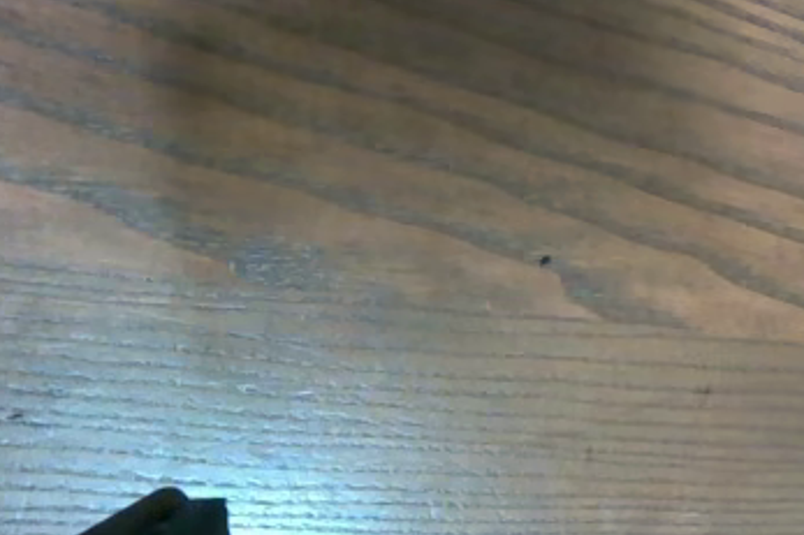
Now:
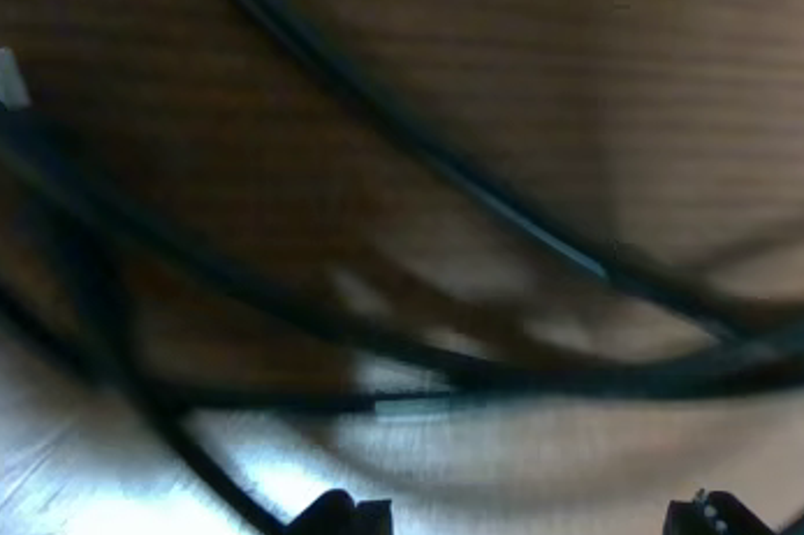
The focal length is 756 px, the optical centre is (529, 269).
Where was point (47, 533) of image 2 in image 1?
out of view
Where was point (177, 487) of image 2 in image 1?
out of view
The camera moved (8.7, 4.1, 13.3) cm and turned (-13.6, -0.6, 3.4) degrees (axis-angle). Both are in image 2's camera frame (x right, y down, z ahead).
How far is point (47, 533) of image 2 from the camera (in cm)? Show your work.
Match in image 1: out of view, so can't triangulate
Depth: about 10.0 cm
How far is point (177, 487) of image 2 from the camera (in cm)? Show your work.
Match in image 1: out of view, so can't triangulate
Depth: about 10.4 cm
